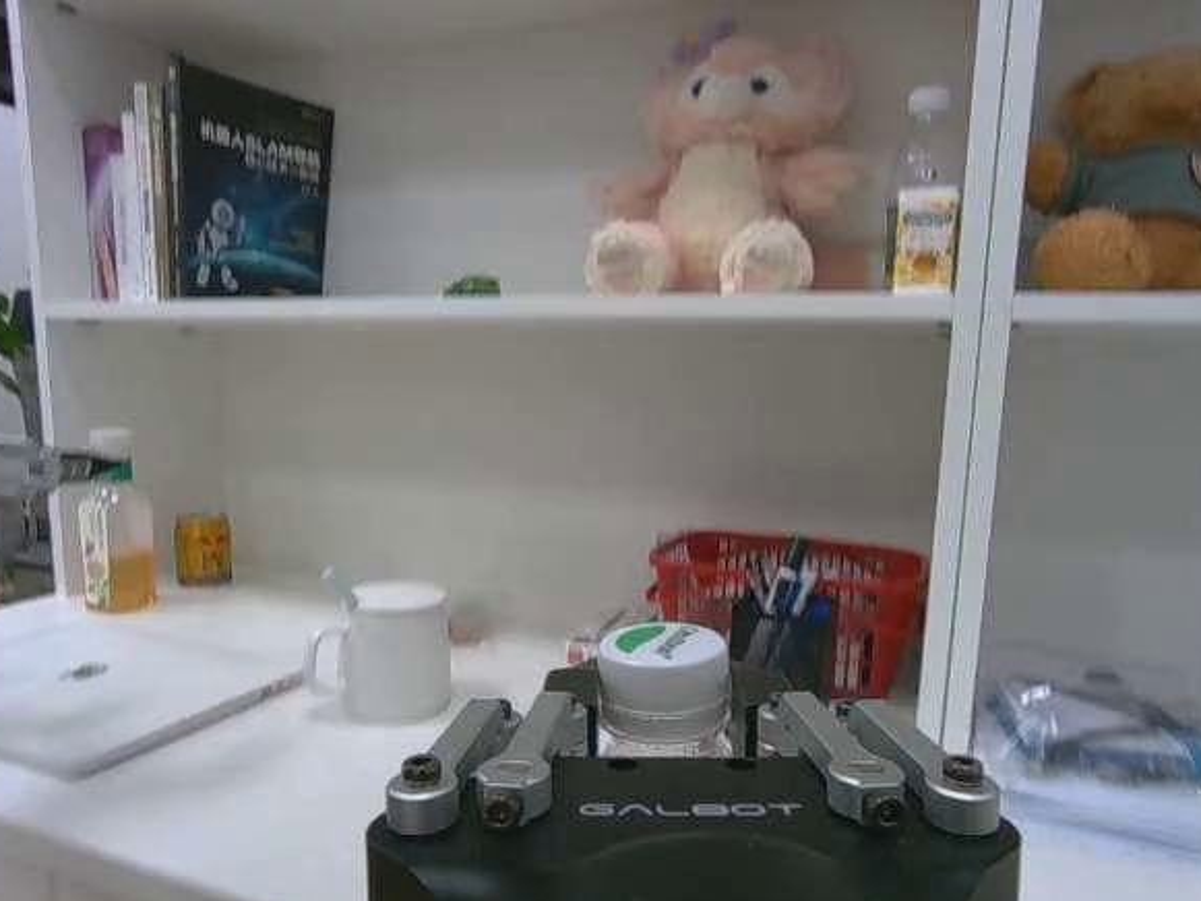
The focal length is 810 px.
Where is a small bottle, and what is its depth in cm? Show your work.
Location: (116, 517)
Edges: (110, 428), (121, 609)
Size in the image = sqrt((121 - 110)^2 + (609 - 428)^2) = 181 px
Actual size: about 20.4 cm
Depth = focal length * actual size / size in the image = 810 * 20.4 / 181 = 91.3 cm
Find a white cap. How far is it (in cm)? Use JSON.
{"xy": [929, 98], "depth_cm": 66.6}
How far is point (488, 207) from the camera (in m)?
0.947
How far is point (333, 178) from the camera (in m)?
1.023
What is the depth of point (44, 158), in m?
0.896
